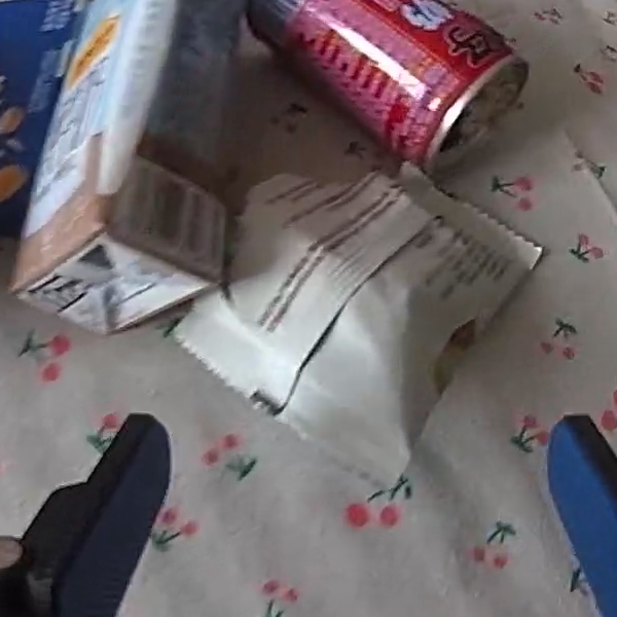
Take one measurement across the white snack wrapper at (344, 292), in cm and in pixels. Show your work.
Actual span ≈ 6.6 cm
Endpoints: (238, 225), (456, 363)
Apparent span = √((456 - 238)² + (363 - 225)²) = 258 px
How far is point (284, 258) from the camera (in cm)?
15.4
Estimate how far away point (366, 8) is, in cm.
17.7
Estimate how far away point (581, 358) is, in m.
0.181
